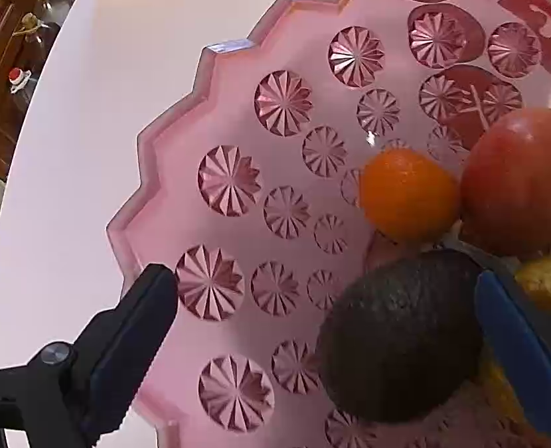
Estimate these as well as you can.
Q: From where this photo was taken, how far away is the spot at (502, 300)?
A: The spot at (502, 300) sits about 9.1 centimetres away.
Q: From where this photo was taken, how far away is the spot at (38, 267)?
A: The spot at (38, 267) sits about 21.7 centimetres away.
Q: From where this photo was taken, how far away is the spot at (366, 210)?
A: The spot at (366, 210) sits about 16.5 centimetres away.
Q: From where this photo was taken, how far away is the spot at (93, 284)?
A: The spot at (93, 284) sits about 20.9 centimetres away.
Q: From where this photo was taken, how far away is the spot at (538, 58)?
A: The spot at (538, 58) sits about 16.5 centimetres away.
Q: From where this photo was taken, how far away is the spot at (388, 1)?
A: The spot at (388, 1) sits about 17.0 centimetres away.
